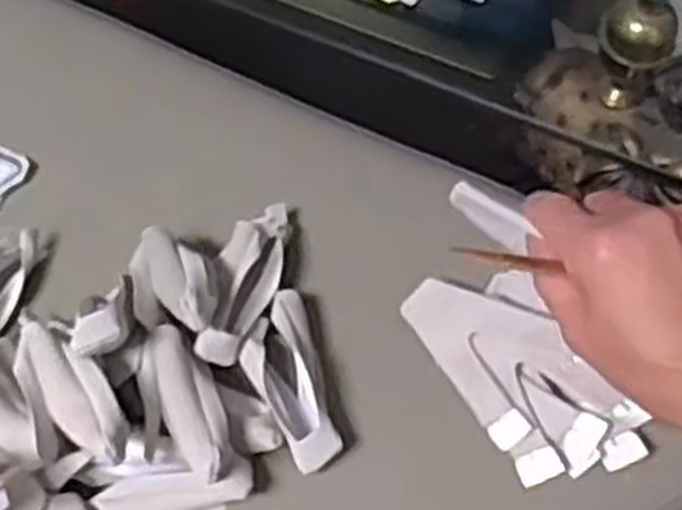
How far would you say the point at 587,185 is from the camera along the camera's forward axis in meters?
0.843

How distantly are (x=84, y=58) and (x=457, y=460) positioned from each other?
42.2 cm

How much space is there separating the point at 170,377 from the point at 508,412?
0.611 feet

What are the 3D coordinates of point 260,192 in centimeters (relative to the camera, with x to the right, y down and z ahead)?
(-5.3, -4.2, 66.9)

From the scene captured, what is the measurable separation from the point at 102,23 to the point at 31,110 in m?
0.105

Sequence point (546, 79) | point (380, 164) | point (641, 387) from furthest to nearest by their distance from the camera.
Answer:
point (546, 79) > point (380, 164) > point (641, 387)

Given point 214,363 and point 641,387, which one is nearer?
point 641,387

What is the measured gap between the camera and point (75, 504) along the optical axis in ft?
1.763

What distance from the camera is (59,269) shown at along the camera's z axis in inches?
25.16

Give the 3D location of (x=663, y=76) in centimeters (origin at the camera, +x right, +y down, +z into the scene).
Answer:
(24.4, -13.5, 75.8)

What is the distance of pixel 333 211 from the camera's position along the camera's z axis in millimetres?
660

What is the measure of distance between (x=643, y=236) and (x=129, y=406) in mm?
297

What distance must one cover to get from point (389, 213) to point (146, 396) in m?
0.205

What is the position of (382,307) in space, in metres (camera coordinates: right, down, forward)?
(0.025, 0.032, 0.624)

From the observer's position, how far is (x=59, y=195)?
0.672 m

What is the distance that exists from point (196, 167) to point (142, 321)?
0.525 ft

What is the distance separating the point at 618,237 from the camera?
0.391 m

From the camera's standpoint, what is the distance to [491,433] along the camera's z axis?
569 millimetres

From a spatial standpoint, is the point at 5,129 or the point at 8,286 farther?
the point at 5,129

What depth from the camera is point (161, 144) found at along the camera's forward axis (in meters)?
0.699

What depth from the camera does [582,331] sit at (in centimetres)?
40.5

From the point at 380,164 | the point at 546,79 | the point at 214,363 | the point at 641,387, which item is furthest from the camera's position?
the point at 546,79
